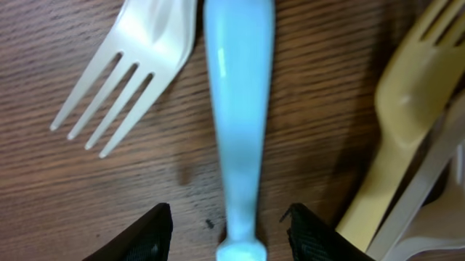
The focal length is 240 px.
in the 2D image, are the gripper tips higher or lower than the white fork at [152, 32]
Lower.
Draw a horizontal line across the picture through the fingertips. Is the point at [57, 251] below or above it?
Below.
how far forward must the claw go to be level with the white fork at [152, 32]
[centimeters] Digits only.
1.7
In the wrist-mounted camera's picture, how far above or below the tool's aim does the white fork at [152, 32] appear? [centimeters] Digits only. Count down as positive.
-6.7
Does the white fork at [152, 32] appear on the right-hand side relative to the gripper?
No.
